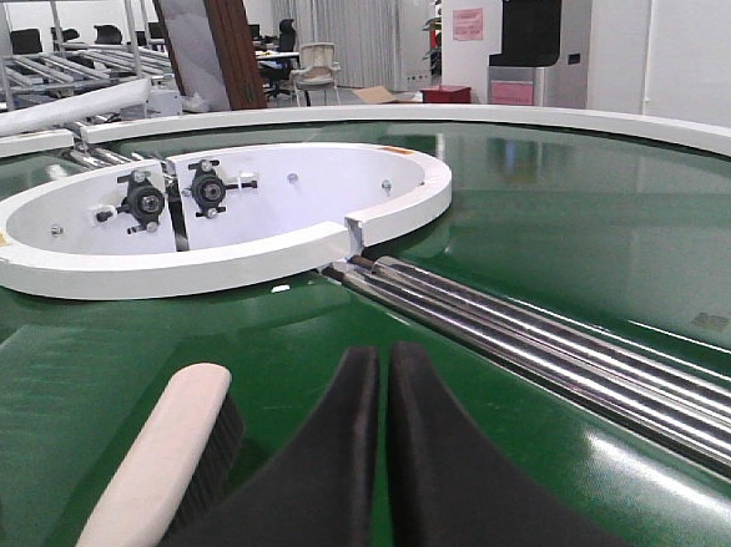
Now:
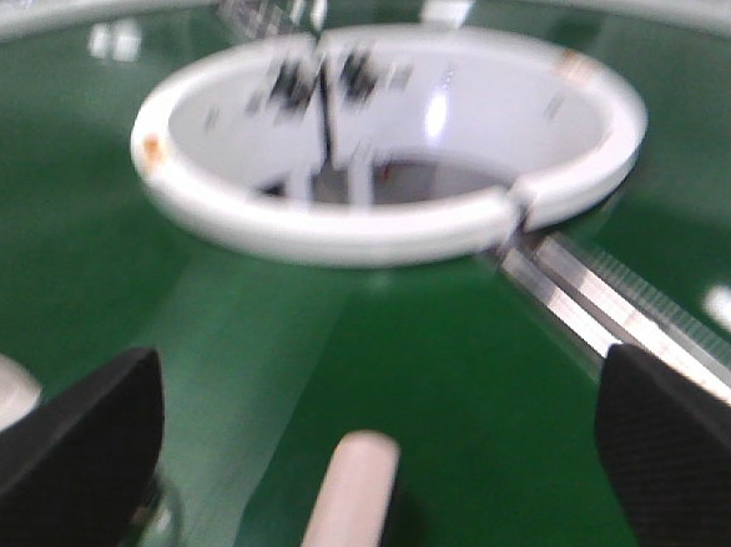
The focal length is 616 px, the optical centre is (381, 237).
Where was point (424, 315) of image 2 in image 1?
[269, 316]
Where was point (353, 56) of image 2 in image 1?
[203, 162]
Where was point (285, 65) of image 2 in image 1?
[134, 174]
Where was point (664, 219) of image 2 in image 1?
[480, 232]
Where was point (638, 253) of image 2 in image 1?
[459, 253]
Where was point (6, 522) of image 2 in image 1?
on the gripper
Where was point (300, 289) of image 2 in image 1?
[144, 316]
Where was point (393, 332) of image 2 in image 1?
[238, 331]
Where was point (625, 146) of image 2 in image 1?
[440, 184]
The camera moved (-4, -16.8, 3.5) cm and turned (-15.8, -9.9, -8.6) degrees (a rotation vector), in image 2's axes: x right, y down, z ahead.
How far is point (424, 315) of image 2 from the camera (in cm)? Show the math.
In image 1: (269, 316)
Lens distortion: small
Without the rotation = (269, 316) rotated by (15.8, 9.9, 8.6) degrees = (379, 136)
Disparity in y = 136 - 315 = -179 px
Pixels from centre = 136 - 237 = -101 px
Depth = (focal length * move down - pixels from centre * move ahead) / disparity = (616 * (-16.8) - (-101) * 3.5) / (-179) = (-10348.8 - (-353.5)) / (-179) = -9995.3 / (-179) = 55.8 cm
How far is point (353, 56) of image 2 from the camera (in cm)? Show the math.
In image 1: (203, 162)
Lens distortion: small
Without the rotation = (203, 162) rotated by (15.8, 9.9, 8.6) degrees = (331, -35)
Disparity in y = -35 - 56 = -91 px
Pixels from centre = -35 - 237 = -272 px
Depth = (focal length * move down - pixels from centre * move ahead) / disparity = (616 * (-16.8) - (-272) * 3.5) / (-91) = (-10348.8 - (-952)) / (-91) = -9396.8 / (-91) = 103.3 cm
